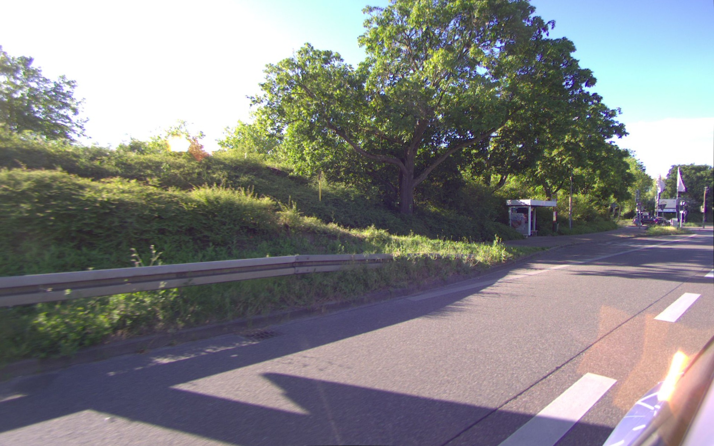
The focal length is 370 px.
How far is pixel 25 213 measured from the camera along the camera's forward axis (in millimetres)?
5898

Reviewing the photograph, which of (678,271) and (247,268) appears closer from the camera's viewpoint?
(247,268)

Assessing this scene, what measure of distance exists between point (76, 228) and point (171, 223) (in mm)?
1424

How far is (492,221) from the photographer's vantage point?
67.4 ft

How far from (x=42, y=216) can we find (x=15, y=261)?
817mm

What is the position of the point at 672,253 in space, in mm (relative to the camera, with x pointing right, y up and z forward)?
(13420, -1389, 15447)

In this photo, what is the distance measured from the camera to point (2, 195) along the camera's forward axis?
6090 mm

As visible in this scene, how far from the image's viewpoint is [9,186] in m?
6.27

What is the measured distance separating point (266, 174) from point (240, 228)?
6.55 metres

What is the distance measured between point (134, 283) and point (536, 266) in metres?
11.0

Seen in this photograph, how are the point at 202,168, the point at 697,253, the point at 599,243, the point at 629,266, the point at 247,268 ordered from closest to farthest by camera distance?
the point at 247,268 → the point at 629,266 → the point at 202,168 → the point at 697,253 → the point at 599,243

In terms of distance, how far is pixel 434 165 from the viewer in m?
17.0

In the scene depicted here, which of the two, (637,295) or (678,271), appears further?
(678,271)

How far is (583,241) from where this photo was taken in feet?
73.2

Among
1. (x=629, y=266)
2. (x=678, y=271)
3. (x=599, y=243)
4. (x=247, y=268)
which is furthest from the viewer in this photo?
(x=599, y=243)

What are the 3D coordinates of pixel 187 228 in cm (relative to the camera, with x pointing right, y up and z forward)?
(-338, -18, 756)

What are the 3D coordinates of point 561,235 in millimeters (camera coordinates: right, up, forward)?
(14447, -1113, 25479)

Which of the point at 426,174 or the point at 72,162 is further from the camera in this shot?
the point at 426,174

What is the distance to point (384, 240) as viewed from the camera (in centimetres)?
1007

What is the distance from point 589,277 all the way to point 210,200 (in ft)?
30.3

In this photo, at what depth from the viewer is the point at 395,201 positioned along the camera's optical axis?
17.0 meters

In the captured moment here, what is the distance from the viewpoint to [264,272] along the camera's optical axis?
5909mm

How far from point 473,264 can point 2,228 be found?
31.8ft
